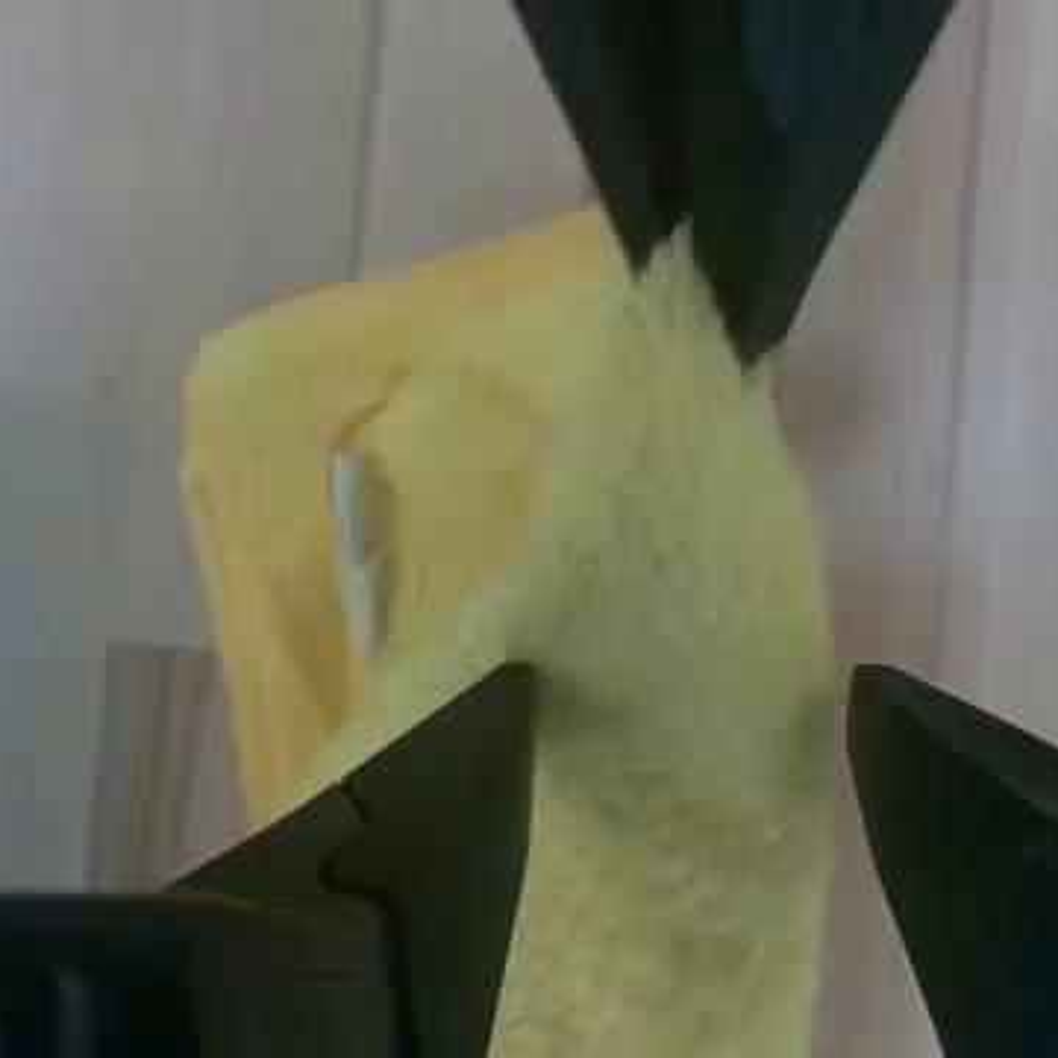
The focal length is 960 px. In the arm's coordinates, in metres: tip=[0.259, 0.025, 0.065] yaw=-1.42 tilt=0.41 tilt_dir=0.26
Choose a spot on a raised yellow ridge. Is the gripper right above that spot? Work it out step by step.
Raised yellow ridge: at (671, 559)
Going straight down, the gripper lands at: (694, 696)
Offset right in the picture ≈ -0.003 m
Offset up in the picture ≈ 0.016 m
Picture right, in the arm's axes = (cos(yaw), sin(yaw)) = (cos(-1.42), sin(-1.42)) = (0.150, -0.989)
Picture up, in the arm's axes = (-sin(yaw), cos(yaw)) = (0.989, 0.150)
Move = offset right * picture right + offset up * picture up = -0.003 * (0.150, -0.989) + 0.016 * (0.989, 0.150) = (0.015, 0.005) m
Target = tip + move = (0.259, 0.025) + (0.015, 0.005) = (0.274, 0.030) m
Length of the move = sqrt(0.015^2 + 0.005^2) = 0.016 m
Lined up (within 0.02 m)? 0.016 < 0.02, so yes
